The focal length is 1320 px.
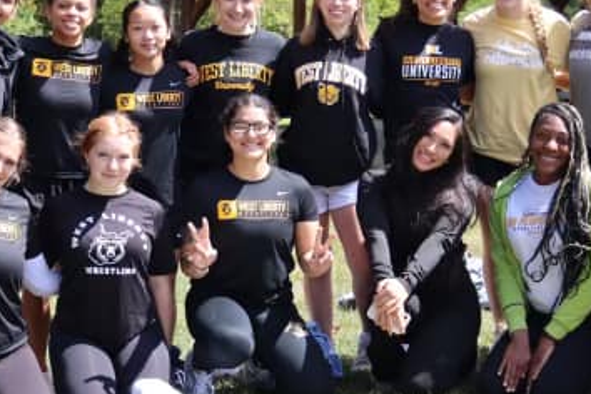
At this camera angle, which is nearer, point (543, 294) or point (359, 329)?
point (543, 294)

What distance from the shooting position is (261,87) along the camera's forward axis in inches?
249

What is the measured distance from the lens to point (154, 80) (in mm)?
6065

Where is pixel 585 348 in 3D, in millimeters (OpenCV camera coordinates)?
(1265, 660, 5779)

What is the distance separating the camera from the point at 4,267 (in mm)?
5298

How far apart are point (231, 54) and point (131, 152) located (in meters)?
0.95

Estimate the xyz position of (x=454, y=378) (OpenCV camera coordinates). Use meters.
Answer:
(0.73, 0.83, 6.05)

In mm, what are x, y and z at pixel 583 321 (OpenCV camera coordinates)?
(1269, 548, 5829)

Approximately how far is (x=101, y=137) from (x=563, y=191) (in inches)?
79.4

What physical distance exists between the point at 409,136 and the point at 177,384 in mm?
1543

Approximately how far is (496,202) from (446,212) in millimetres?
234

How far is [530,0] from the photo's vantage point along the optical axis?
21.1ft

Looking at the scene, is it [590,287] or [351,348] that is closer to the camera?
[590,287]

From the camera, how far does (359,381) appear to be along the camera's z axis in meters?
6.36

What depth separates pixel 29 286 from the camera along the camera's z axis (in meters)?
5.58

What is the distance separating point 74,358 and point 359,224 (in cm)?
154

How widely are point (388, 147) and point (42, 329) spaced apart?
6.19 ft

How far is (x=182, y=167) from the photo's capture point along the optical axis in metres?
6.35

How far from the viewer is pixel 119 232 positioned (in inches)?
220

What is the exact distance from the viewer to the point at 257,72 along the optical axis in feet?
20.6
